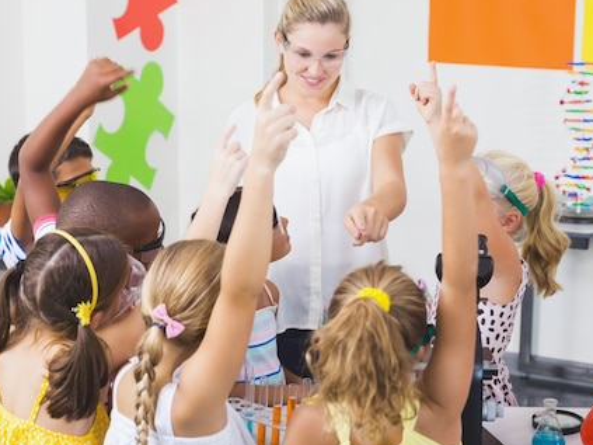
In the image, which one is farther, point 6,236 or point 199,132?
point 199,132

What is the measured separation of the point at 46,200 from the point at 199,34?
2.50 metres

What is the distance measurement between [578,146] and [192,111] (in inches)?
64.4

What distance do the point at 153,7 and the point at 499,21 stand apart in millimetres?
1442

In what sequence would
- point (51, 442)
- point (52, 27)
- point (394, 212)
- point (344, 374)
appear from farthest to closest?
point (52, 27)
point (394, 212)
point (51, 442)
point (344, 374)

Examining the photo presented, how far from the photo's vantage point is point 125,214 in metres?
2.13

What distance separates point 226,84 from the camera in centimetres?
449

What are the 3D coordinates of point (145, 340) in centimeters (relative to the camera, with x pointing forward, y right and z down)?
(160, -23, 18)

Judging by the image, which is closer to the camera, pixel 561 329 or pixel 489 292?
pixel 489 292

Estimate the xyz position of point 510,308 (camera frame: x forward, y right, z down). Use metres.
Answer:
(2.42, 0.49, 0.20)

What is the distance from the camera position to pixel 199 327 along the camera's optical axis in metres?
1.61

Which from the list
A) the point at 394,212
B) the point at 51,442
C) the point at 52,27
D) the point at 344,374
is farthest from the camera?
the point at 52,27

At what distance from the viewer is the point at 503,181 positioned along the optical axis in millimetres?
2459

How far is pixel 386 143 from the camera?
246cm

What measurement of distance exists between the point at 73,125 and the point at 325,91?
0.73m

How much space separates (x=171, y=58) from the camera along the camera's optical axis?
4541 millimetres

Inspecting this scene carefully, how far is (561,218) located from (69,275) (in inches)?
103

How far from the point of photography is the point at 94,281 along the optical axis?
1831 mm

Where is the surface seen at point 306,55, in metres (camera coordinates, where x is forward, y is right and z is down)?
(2.34, 0.02, -0.37)

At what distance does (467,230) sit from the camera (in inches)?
59.5

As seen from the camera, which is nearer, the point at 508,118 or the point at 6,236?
the point at 6,236

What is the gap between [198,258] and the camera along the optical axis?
5.35ft

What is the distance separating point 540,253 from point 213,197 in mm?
1157
